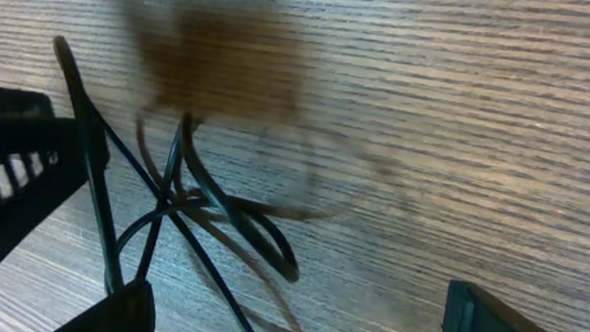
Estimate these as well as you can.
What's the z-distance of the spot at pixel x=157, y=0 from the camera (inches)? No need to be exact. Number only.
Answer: 6
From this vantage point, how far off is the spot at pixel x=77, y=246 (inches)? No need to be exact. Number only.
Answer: 8
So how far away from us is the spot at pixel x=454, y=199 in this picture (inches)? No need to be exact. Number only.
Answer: 5
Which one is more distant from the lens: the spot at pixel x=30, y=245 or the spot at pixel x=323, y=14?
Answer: spot at pixel x=30, y=245
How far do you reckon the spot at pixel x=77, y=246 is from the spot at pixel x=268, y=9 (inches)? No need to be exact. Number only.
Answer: 6
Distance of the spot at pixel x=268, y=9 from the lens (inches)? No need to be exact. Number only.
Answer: 5
